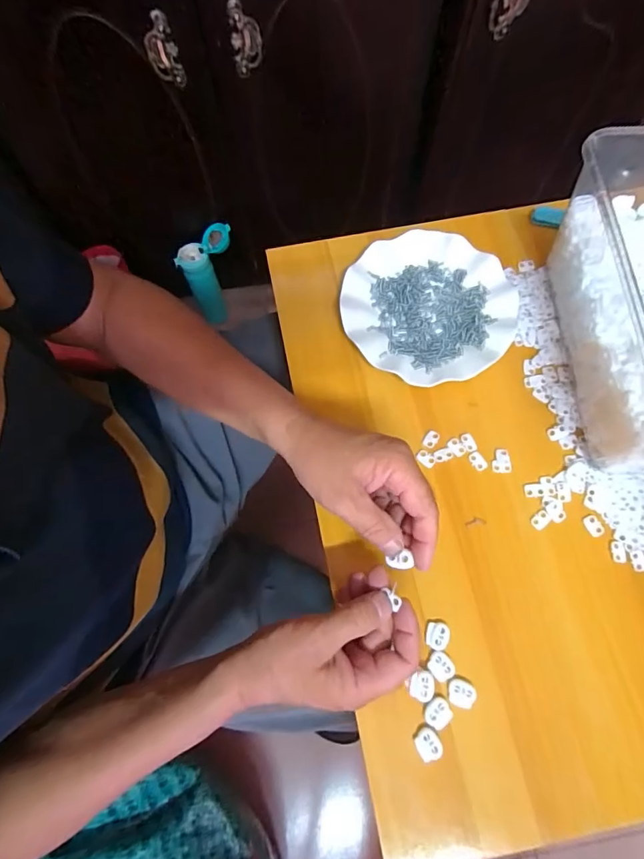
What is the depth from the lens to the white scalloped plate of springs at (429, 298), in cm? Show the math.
Edge pixels: (339, 308), (519, 308)
Real size across the view ≈ 19.7 cm
Apparent size = 519 - 339 = 180 px
Focal length ≈ 440 px
Depth = focal length × real size / apparent size = 440 × 19.7 / 180 = 48.2 cm
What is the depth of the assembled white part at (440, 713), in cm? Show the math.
Edge pixels: (447, 701), (425, 722)
Real size across the view ≈ 2.5 cm
Apparent size = √((447 - 425)² + (722 - 701)²) = 30 px
Depth = focal length × real size / apparent size = 440 × 2.5 / 30 = 36.7 cm
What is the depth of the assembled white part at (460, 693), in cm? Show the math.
Edge pixels: (462, 678), (462, 709)
Real size across the view ≈ 2.6 cm
Apparent size = 709 - 678 = 31 px
Depth = focal length × real size / apparent size = 440 × 2.6 / 31 = 36.9 cm
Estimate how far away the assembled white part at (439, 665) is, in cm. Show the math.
Edge pixels: (431, 653), (450, 679)
Real size across the view ≈ 2.7 cm
Apparent size = √((450 - 431)² + (679 - 653)²) = 32 px
Depth = focal length × real size / apparent size = 440 × 2.7 / 32 = 37.1 cm
